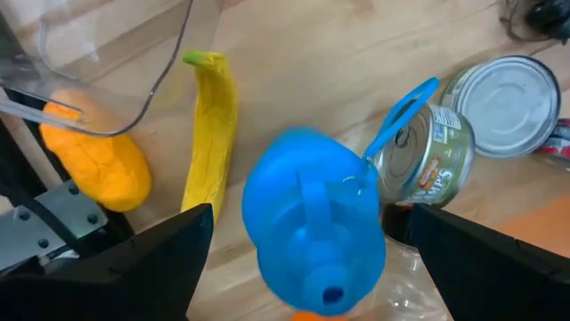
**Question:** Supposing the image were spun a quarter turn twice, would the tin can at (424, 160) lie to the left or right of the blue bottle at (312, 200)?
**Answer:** left

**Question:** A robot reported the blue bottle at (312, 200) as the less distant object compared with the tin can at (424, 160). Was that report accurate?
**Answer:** yes

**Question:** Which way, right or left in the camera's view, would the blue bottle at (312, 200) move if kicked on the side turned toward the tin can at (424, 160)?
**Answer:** left

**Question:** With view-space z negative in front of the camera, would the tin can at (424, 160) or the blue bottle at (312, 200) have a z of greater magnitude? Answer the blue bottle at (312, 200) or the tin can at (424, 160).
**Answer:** the tin can

